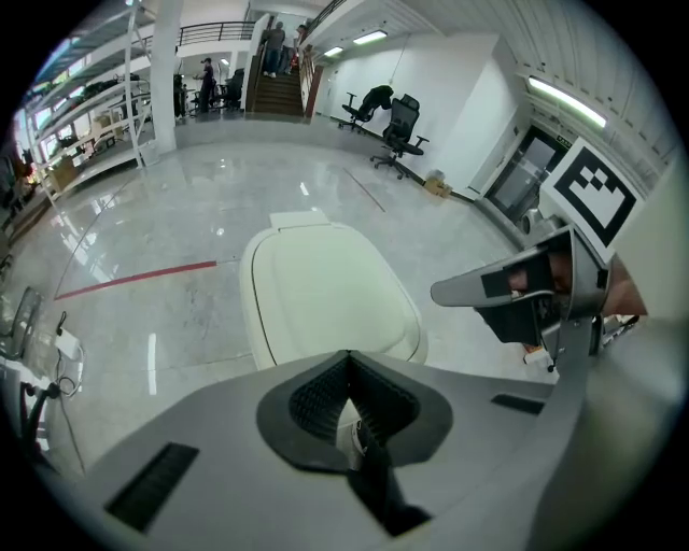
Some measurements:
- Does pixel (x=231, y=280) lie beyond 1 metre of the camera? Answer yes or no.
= no
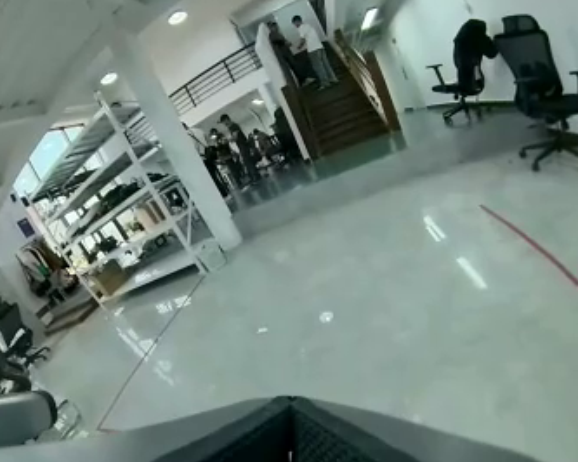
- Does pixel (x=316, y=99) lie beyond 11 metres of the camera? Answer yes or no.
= no
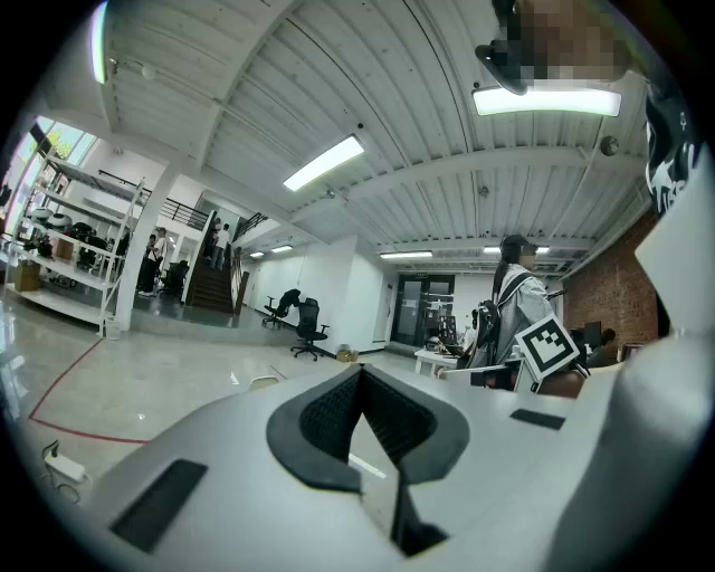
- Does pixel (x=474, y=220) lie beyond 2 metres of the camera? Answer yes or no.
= yes
